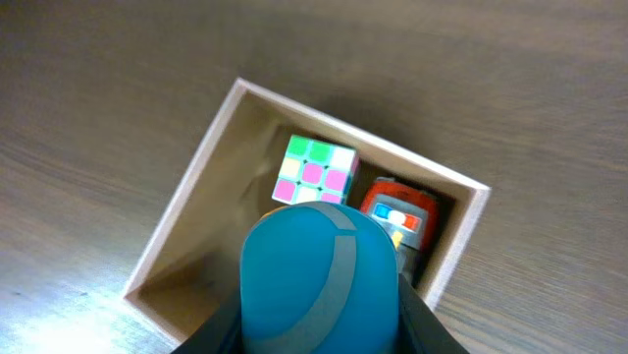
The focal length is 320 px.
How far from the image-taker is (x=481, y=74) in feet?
0.996

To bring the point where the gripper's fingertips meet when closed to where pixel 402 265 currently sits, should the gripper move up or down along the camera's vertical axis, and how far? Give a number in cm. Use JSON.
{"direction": "down", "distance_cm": 2.8}

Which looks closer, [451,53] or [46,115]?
[451,53]

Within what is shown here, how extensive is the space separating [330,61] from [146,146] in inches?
9.31

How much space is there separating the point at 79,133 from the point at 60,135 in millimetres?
33

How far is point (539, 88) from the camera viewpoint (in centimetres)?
28.9

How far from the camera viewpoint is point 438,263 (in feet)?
0.689

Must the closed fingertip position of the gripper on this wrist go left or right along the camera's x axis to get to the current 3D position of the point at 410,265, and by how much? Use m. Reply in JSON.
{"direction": "right", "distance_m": 0.071}

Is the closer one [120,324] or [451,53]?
[451,53]

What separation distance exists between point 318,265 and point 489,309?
0.259 meters

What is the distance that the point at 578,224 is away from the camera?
10.31 inches

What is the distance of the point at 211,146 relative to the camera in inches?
9.69

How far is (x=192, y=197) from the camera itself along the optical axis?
249 mm

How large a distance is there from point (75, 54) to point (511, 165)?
55.1 centimetres

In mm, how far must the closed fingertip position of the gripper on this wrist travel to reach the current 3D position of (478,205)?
145

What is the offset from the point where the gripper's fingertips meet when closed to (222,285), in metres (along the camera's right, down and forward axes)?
(-0.090, 0.076, 0.227)

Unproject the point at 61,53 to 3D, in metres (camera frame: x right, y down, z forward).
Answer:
(-0.350, -0.171, 0.442)

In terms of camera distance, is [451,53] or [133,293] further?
[451,53]

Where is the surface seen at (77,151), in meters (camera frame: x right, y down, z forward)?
(-0.298, -0.031, 0.402)

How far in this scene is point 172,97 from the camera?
0.383 meters

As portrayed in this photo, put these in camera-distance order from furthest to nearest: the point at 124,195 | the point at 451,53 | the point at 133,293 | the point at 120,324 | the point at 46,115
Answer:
the point at 46,115 > the point at 124,195 > the point at 120,324 > the point at 451,53 > the point at 133,293

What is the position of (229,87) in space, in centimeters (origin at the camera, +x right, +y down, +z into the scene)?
(-9.5, -10.3, 36.7)

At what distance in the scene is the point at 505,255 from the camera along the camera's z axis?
10.64 inches

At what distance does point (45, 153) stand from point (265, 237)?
0.476 metres

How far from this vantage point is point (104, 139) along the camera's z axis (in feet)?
1.296

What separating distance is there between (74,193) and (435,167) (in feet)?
1.372

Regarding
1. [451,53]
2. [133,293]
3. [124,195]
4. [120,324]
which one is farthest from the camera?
[124,195]
